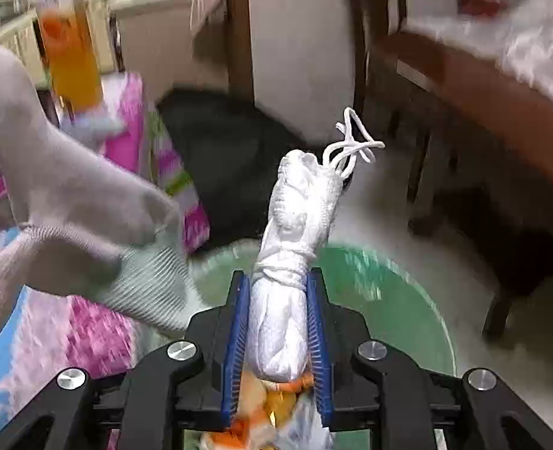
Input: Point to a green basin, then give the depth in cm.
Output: 403,317, 31.4 centimeters
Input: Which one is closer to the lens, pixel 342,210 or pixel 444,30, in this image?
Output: pixel 444,30
